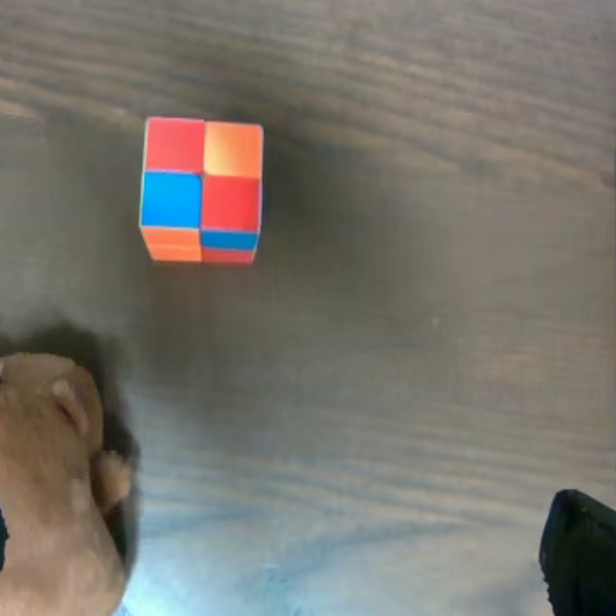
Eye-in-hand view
Q: If image x increased to the left instead, would the x of the cube at (203,155) minus the x of the brown plush toy at (4,433) be positive or negative?
A: Negative.
Q: If you cut the photo in half but wanted to keep the brown plush toy at (4,433), which half would you keep, left or right?
A: Left.
